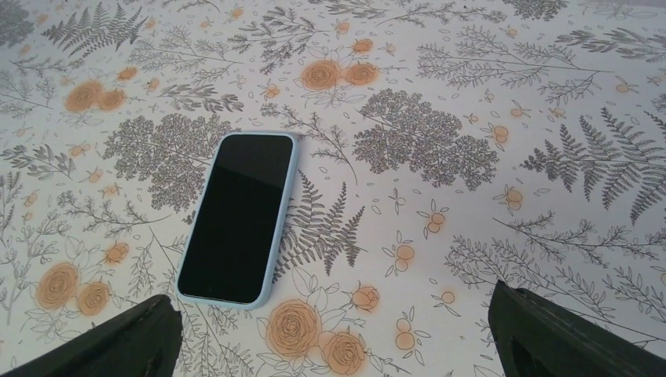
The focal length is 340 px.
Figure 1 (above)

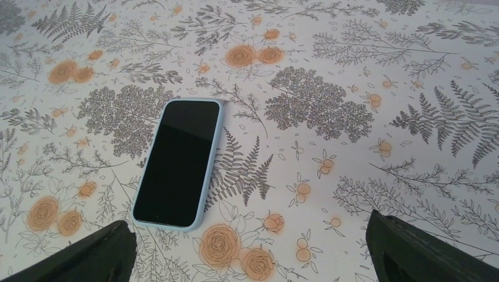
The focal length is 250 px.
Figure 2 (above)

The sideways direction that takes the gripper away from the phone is right.
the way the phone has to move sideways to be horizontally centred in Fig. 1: right.
